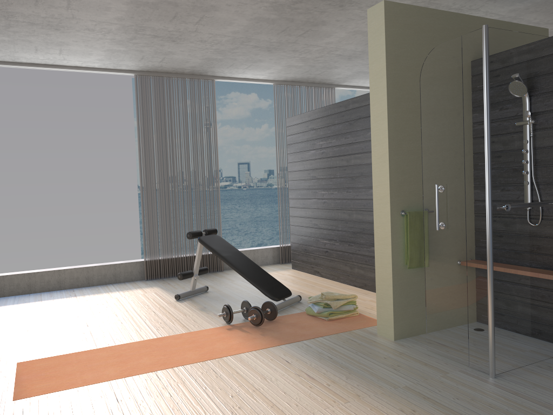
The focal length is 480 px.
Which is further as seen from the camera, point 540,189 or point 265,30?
point 265,30

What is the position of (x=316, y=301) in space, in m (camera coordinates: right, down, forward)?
(0.36, 0.84, 4.30)

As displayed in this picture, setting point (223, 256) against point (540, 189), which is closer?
point (540, 189)

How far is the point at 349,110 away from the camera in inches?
213

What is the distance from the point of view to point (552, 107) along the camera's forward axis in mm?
3043

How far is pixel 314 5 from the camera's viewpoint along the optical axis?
422cm

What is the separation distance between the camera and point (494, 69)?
2797mm

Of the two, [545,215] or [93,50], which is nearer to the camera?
[545,215]

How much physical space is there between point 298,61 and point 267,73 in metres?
0.71

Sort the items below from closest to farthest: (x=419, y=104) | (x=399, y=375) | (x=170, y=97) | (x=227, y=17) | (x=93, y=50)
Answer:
1. (x=399, y=375)
2. (x=419, y=104)
3. (x=227, y=17)
4. (x=93, y=50)
5. (x=170, y=97)

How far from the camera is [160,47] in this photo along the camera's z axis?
17.3 ft

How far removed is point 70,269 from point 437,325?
4.64 m

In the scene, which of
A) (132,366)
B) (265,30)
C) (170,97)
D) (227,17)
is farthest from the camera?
(170,97)

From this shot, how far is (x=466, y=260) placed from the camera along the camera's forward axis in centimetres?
298

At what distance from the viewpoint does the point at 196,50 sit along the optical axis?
5434mm

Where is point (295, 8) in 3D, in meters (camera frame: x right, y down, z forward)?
(0.17, -1.77, 4.27)

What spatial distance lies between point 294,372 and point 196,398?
657 mm

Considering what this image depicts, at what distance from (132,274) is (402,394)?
4542 mm

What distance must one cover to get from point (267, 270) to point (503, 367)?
4.18m

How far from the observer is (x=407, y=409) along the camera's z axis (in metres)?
2.51

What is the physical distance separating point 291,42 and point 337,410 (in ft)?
13.1

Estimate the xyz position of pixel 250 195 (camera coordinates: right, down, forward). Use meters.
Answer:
(-1.98, -0.92, 36.18)

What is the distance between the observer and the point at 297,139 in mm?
6502
